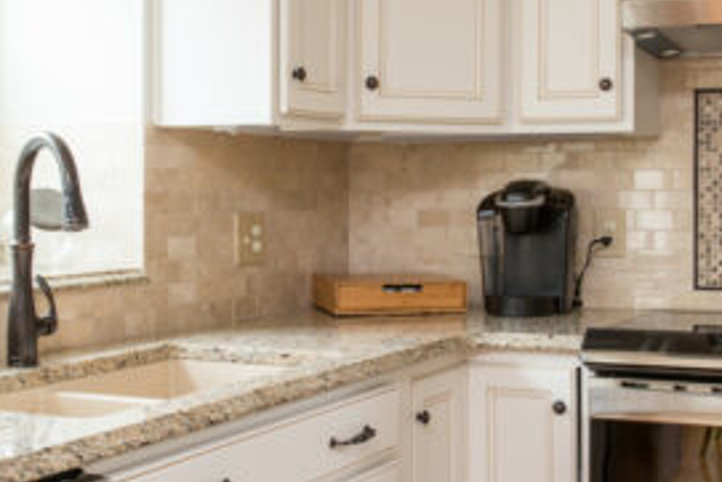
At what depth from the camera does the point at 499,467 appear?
264 centimetres

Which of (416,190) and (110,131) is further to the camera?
(416,190)

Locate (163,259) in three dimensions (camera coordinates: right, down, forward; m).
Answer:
(-0.45, 0.04, 2.66)

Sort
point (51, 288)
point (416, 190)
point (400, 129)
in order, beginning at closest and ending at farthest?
point (51, 288)
point (400, 129)
point (416, 190)

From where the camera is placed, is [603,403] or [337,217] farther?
[337,217]

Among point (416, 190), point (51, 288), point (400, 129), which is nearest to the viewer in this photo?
point (51, 288)

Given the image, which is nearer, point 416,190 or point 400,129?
point 400,129

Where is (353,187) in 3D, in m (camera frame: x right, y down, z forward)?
(-0.02, -0.16, 3.46)

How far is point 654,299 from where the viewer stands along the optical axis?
3.05 metres

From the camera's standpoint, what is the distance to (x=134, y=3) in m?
2.61

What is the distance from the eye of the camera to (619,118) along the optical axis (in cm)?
278

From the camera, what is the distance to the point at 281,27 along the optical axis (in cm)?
257

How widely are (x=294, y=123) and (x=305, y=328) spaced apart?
49 cm

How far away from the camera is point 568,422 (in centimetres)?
257

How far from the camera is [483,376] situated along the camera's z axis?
8.68ft

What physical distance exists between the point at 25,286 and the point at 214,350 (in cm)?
46

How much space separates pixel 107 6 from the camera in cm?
263

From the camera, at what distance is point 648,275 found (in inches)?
120

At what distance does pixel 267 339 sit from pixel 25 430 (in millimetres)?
997

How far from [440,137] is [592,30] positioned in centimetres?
51

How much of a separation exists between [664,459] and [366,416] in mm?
693

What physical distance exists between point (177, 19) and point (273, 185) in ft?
1.96

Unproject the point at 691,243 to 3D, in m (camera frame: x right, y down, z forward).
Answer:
(0.89, 0.01, 3.01)
